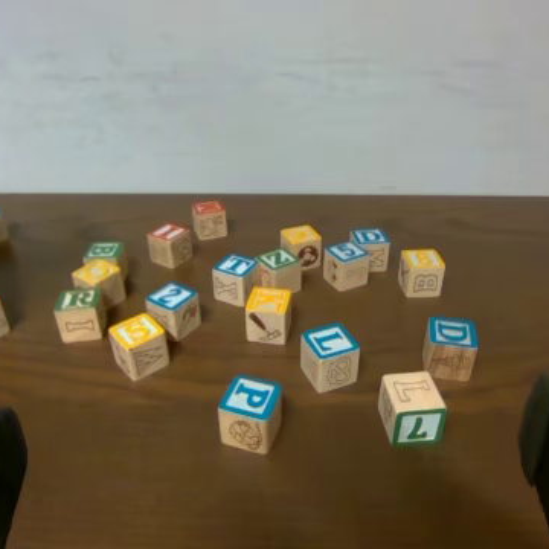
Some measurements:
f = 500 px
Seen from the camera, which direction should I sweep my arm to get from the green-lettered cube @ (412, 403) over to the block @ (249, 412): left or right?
left

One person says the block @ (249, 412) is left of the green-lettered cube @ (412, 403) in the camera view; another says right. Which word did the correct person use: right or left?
left

